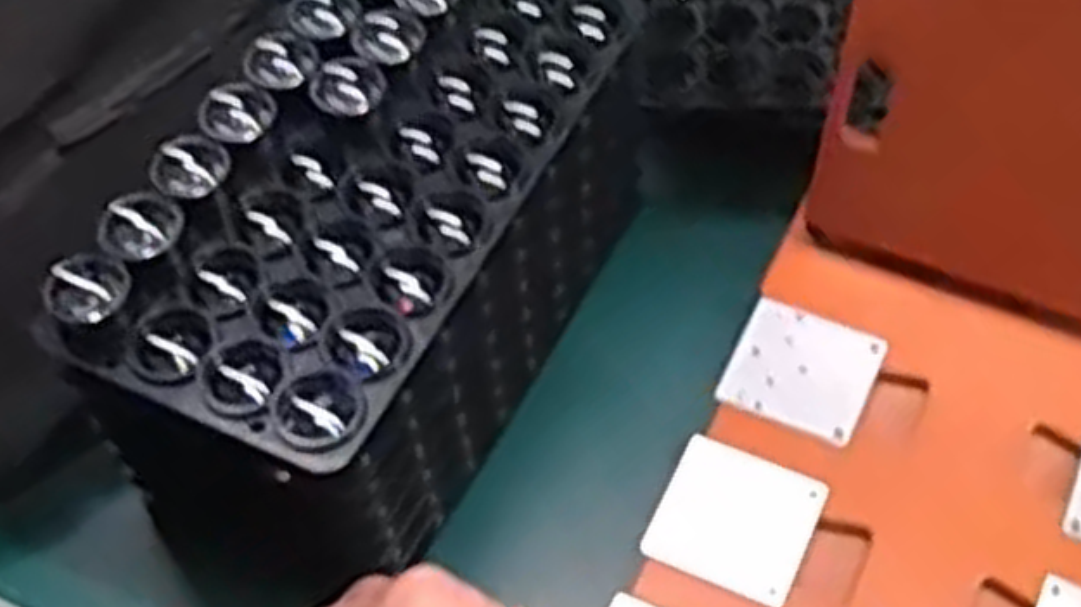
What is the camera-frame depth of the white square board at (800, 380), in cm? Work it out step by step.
Edge pixels: (734, 348), (869, 396)
Real span across the line of sight ≈ 4.9 cm
Span in pixels = sqrt((869 - 734)^2 + (396 - 348)^2) = 143 px
Focal length ≈ 1360 px
Depth = focal length * real span / span in pixels = 1360 * 4.9 / 143 = 46.6 cm
